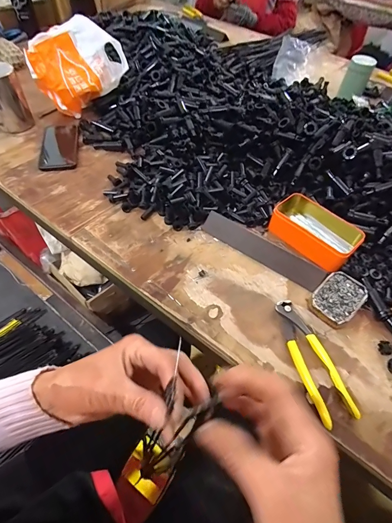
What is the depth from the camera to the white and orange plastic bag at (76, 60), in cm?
68.9
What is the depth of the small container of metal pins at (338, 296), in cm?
45.1
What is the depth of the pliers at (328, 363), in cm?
40.0
